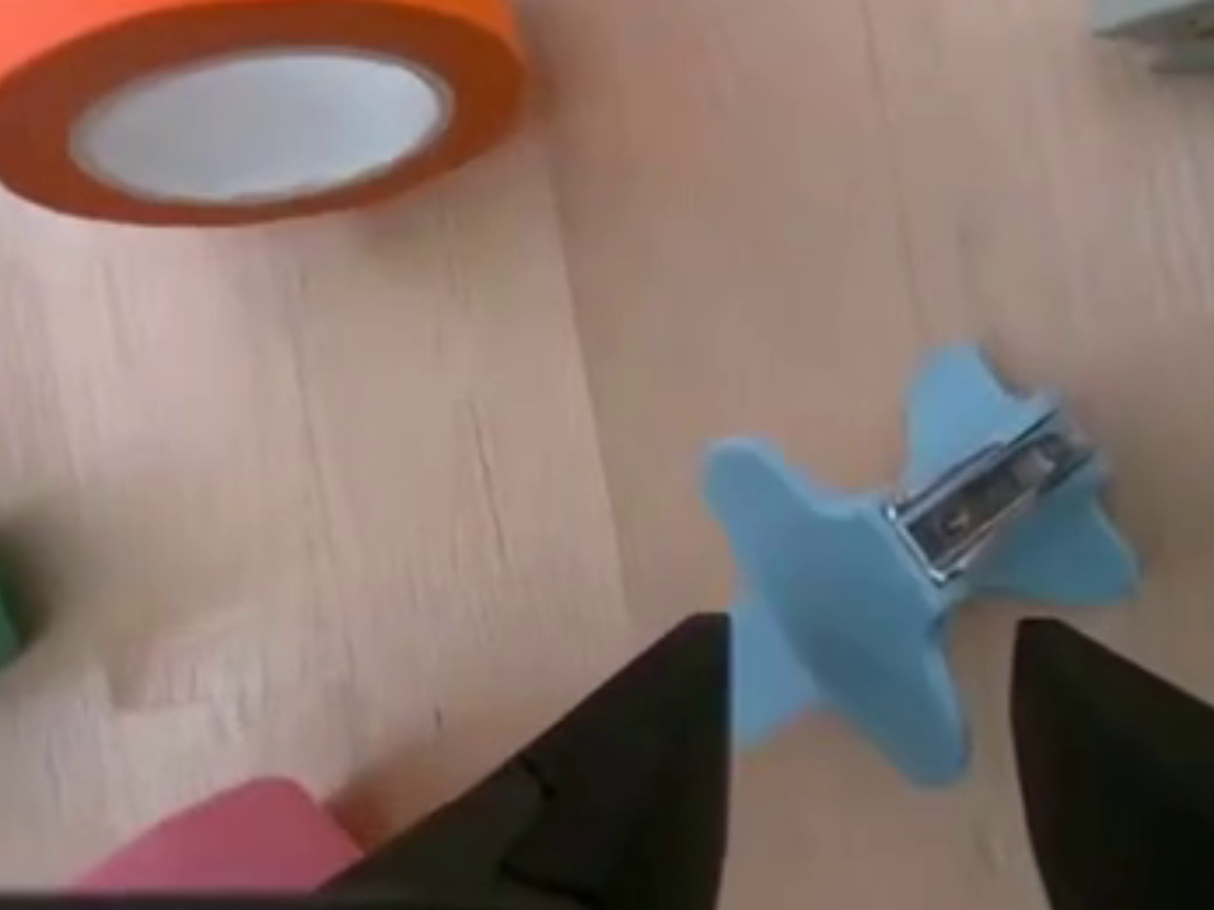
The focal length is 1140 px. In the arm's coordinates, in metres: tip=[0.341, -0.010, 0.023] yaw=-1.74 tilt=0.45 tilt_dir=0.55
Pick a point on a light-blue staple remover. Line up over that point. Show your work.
Light-blue staple remover: pixel (911, 565)
Spot straight below the gripper: (897, 663)
Gap right in the image: about 0.002 m
Gap up in the image: about 0.011 m
Image right, in the arm's axes = (cos(yaw), sin(yaw)) = (cos(-1.74), sin(-1.74)) = (-0.168, -0.986)
Image up, in the arm's axes = (-sin(yaw), cos(yaw)) = (0.986, -0.168)
Move = gap right * image right + gap up * image up = 0.002 * (-0.168, -0.986) + 0.011 * (0.986, -0.168) = (0.011, -0.004) m
New position = tip + move = (0.341, -0.010) + (0.011, -0.004) = (0.352, -0.014) m
Distance to move = sqrt(0.011^2 + (-0.004)^2) = 0.012 m
Lined up before moving (within 0.02 m)? 0.012 < 0.02, so yes
